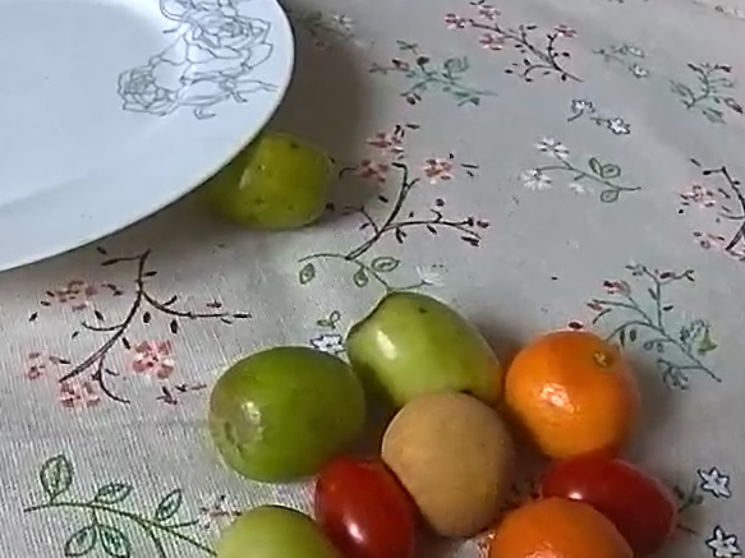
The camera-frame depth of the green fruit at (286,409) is 19.9 centimeters.
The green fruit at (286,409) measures 3.4 centimeters across.
